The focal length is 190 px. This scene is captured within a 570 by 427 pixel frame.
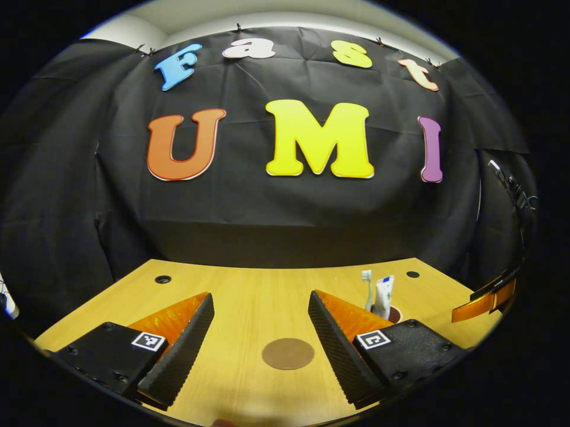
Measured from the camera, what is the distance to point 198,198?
1.872 feet

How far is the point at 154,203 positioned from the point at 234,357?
0.595 m

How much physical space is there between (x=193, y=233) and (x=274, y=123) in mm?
504

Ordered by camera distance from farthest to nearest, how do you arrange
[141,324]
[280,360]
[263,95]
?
1. [263,95]
2. [280,360]
3. [141,324]

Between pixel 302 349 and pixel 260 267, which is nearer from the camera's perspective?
pixel 302 349

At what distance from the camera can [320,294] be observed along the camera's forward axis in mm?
139

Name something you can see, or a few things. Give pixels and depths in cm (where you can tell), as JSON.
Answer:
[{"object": "round brown coaster", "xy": [288, 353], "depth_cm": 25.3}, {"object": "toothpaste tube", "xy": [382, 296]}, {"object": "wooden desktop", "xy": [241, 296], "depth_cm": 45.1}]

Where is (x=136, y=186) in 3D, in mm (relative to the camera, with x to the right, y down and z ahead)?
(-535, -118, 533)

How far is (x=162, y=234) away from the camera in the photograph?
1.873ft

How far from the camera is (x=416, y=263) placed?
0.656 metres

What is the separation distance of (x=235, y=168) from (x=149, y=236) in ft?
1.418

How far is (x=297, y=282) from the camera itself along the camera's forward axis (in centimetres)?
55.0

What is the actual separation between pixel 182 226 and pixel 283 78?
28.27 inches

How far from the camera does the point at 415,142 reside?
0.552m

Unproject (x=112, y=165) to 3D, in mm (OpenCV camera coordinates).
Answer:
(-649, -218, 479)

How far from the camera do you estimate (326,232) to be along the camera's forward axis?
2.054 feet

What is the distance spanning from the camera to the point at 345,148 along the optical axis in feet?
1.877
